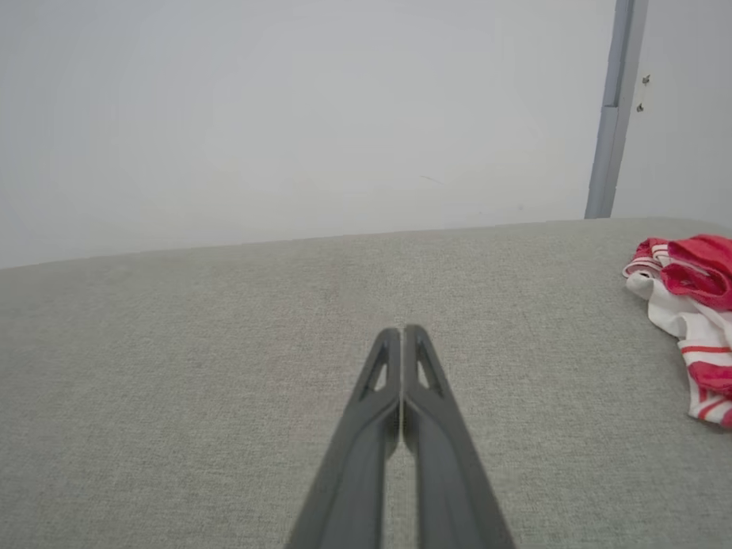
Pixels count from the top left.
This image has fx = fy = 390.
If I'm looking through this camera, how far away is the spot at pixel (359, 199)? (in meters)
0.628 m.
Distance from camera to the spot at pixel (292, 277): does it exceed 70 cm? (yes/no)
No.
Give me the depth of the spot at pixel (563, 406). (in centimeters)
21.4 cm.
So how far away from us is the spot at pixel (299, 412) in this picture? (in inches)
9.3 in.
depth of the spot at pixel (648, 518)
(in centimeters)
16.2 cm.
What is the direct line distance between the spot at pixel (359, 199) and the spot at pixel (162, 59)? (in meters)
0.329 m.
